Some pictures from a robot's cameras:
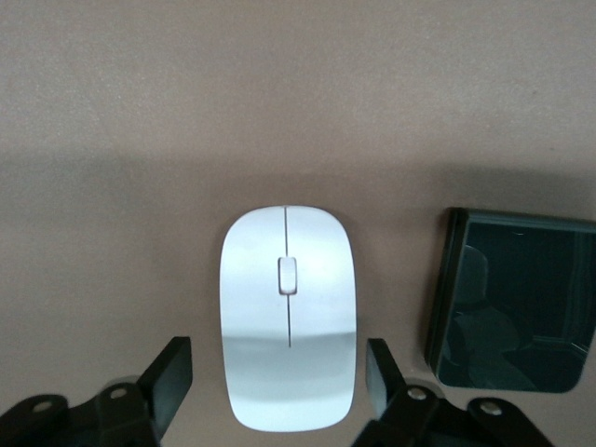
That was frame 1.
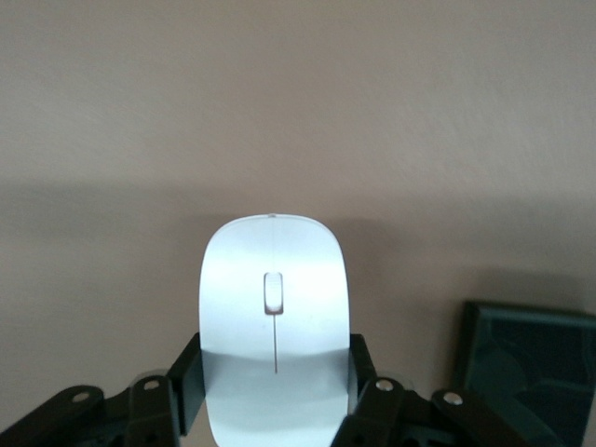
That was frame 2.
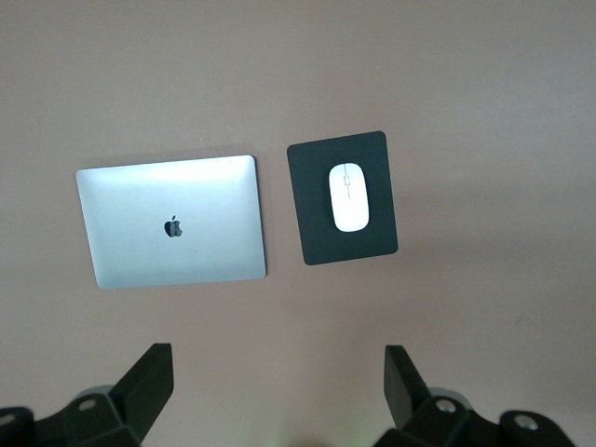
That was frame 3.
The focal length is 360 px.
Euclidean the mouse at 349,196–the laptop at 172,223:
30 cm.
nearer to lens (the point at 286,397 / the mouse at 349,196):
The mouse at 349,196.
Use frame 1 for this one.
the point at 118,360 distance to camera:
17 cm.
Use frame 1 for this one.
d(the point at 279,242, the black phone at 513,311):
11 cm.
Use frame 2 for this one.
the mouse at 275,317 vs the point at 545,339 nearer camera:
The mouse at 275,317.
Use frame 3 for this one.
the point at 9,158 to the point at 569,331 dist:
103 cm.
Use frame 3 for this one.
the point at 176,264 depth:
63 cm.
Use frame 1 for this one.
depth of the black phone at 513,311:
16 cm.
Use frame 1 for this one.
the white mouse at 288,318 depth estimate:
15 cm.
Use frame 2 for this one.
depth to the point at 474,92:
18 cm.
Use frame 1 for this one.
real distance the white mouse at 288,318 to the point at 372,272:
5 cm.
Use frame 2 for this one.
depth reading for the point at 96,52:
18 cm.
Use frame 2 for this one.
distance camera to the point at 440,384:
20 cm.
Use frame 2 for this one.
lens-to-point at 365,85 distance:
18 cm.
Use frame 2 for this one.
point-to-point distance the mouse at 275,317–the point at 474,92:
15 cm.
